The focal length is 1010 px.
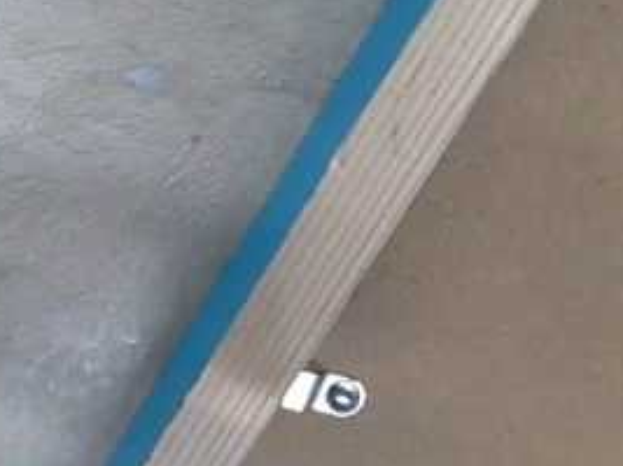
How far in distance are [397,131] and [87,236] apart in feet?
0.18

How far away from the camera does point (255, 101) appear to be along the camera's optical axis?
0.17m

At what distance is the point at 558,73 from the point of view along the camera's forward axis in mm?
182

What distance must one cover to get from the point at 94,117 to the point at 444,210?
6.4cm

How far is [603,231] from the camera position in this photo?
0.19 metres

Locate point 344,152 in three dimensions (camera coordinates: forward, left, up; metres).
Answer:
(0.169, -0.004, 0.013)

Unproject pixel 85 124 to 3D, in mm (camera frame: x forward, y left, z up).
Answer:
(167, 39, 18)

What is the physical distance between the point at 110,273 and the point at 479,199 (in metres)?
0.07

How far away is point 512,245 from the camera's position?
19.0 centimetres

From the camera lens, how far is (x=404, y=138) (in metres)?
0.17

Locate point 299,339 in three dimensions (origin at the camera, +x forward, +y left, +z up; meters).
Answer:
(0.175, 0.003, -0.019)

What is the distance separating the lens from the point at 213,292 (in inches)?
6.97

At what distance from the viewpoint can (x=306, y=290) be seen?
0.567 ft

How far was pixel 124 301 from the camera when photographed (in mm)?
178

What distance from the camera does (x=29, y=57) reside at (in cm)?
16.3

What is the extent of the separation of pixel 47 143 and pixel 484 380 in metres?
0.09
